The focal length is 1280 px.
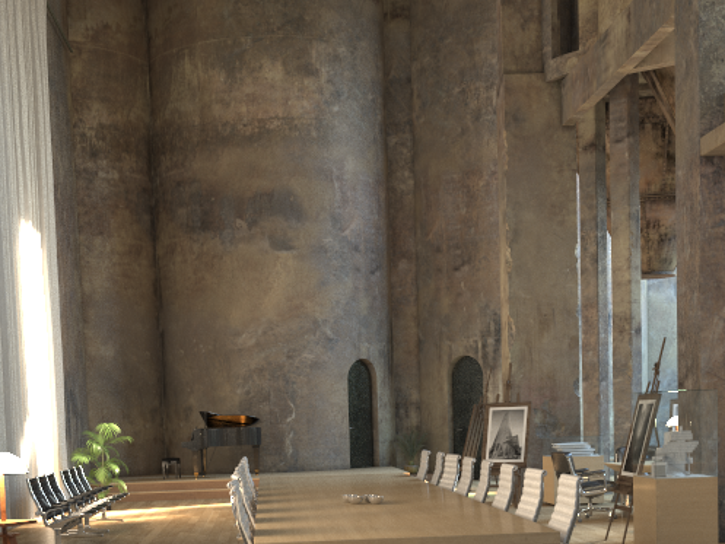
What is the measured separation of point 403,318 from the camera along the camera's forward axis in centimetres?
2839

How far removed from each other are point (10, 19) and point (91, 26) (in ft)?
25.2

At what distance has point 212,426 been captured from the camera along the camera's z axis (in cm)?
2527

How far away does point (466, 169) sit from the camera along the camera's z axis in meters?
27.4

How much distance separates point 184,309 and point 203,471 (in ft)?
12.5

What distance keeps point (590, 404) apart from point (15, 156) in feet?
31.8

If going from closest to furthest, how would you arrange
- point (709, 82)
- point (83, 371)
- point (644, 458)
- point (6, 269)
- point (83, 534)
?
point (709, 82)
point (83, 534)
point (6, 269)
point (83, 371)
point (644, 458)

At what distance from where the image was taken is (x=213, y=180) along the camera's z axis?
87.6 feet

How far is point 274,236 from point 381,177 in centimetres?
305

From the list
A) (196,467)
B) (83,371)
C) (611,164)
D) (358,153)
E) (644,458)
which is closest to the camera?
(611,164)

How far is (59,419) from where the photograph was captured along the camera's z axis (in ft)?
69.0

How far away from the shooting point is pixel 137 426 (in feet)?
87.6

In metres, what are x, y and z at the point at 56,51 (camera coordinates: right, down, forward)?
(-5.68, -3.98, 24.90)

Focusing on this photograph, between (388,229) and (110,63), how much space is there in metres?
6.66

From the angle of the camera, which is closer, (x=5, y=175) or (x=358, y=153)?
(x=5, y=175)

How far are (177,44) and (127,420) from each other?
7.68m

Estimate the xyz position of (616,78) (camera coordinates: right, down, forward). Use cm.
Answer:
(330, -245, 1770)

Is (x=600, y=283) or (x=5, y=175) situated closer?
(x=5, y=175)

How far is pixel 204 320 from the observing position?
26.6 metres

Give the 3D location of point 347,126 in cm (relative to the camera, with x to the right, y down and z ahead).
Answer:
(-31, -289, 2731)

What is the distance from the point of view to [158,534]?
52.2 feet

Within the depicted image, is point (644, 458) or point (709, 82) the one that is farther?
point (644, 458)

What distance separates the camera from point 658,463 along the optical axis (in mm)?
26412
